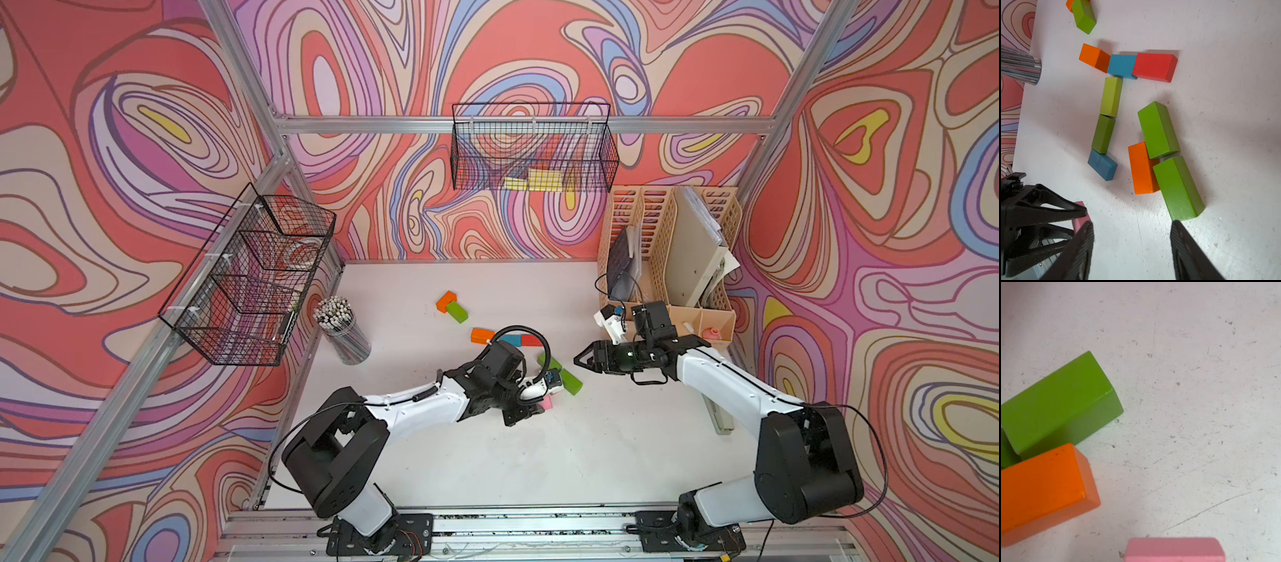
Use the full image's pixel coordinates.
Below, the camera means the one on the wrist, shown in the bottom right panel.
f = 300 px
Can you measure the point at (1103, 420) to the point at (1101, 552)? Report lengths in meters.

0.071 meters

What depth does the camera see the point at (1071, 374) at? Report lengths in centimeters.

17.2 centimeters

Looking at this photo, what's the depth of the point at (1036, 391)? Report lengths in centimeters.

17.0 centimeters

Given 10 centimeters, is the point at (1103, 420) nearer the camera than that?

no

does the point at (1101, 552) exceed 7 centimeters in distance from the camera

yes

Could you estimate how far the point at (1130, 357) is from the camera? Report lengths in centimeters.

20.6 centimeters

